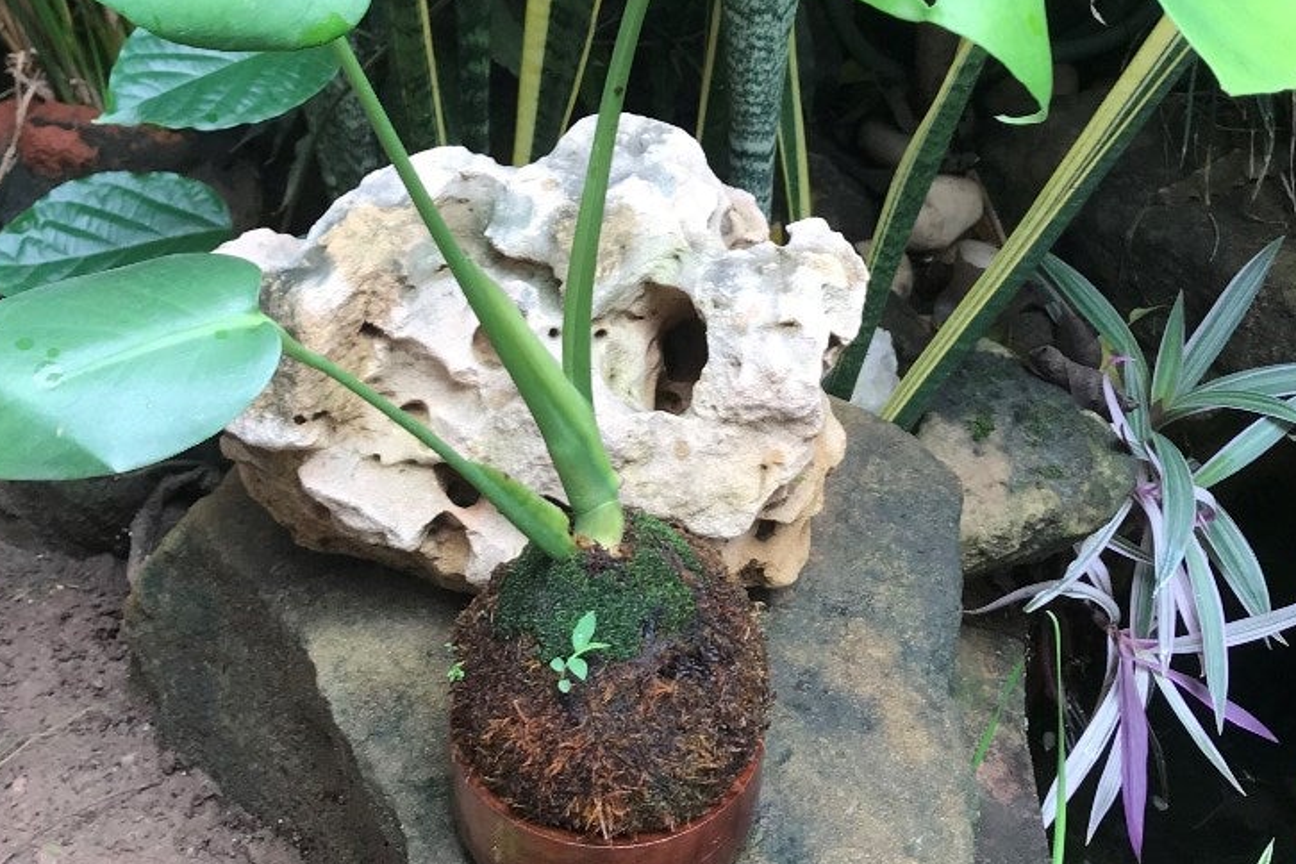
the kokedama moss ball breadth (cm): 11.4
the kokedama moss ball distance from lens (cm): 86.1
